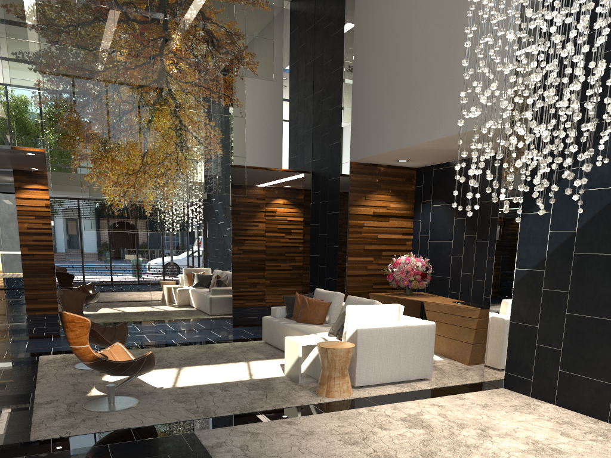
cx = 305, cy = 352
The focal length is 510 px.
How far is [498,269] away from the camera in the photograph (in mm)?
5584

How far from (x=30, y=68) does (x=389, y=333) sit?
5597 mm

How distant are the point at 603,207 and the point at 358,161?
4400 millimetres

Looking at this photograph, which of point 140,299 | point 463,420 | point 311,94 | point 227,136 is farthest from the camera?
point 311,94

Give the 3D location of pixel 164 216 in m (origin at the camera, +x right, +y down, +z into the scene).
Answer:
(-2.06, -2.00, 7.53)

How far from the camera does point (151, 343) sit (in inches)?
305

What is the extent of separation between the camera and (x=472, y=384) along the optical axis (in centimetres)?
581

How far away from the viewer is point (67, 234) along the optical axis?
7846mm

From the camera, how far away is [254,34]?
24.8 ft

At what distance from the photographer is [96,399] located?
4933mm

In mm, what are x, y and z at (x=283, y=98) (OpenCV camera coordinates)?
(-375, -4386, 8865)

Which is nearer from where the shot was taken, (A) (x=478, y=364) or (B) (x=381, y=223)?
(A) (x=478, y=364)

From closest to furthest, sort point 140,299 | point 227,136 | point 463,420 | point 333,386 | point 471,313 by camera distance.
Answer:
point 463,420, point 333,386, point 471,313, point 227,136, point 140,299

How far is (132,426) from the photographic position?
4.28m

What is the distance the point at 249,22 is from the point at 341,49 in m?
1.51

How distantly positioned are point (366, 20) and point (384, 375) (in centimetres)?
540

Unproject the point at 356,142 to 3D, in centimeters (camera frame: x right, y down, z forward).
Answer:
(79, -325, 794)

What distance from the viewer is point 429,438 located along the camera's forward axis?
163 inches

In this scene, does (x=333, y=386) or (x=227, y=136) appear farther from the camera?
(x=227, y=136)

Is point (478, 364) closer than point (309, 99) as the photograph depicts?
Yes

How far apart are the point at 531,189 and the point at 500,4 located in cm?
212

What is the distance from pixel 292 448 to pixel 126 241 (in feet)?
18.8

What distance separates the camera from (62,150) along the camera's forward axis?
6806 mm
